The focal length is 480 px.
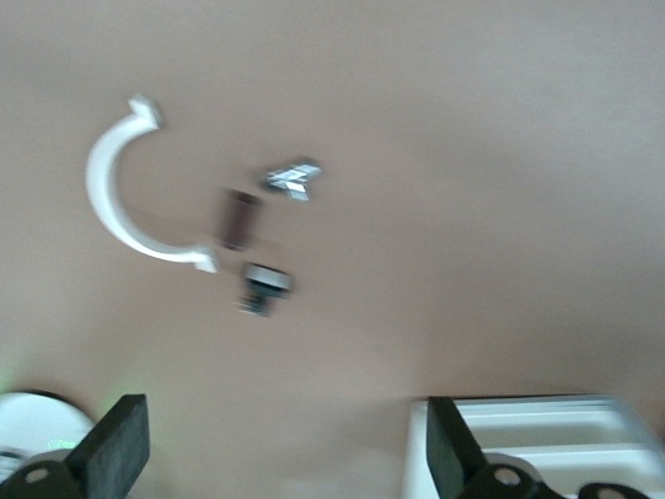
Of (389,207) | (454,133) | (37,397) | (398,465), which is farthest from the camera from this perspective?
(398,465)

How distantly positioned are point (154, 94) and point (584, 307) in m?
0.58

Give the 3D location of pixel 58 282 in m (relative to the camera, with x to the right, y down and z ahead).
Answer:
(-0.333, 0.039, 0.566)

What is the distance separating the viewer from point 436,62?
477 mm

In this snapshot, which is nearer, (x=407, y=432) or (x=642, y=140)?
(x=642, y=140)

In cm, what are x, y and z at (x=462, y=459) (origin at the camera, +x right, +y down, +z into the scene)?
(3.2, 5.1, 11.7)

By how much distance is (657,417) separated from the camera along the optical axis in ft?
2.36

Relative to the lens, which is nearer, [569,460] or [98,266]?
[98,266]

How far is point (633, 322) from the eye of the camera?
638mm

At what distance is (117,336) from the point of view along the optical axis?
60.4cm

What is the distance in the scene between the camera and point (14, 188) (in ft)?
1.68

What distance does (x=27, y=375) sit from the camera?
2.052 feet

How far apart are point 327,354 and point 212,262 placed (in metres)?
0.20

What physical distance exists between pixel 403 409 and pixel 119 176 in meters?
0.49

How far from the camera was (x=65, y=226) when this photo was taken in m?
0.54

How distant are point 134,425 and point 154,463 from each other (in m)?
0.67

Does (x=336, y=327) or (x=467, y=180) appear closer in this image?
(x=467, y=180)

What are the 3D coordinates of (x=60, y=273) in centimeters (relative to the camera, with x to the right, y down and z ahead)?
(-32.7, 2.9, 56.0)

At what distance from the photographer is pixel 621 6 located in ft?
1.52

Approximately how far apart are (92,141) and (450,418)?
487 mm

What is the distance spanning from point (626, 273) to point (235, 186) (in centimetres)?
49.0

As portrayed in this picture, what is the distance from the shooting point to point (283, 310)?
60.0cm

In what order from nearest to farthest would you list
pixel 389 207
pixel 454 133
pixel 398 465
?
pixel 454 133, pixel 389 207, pixel 398 465
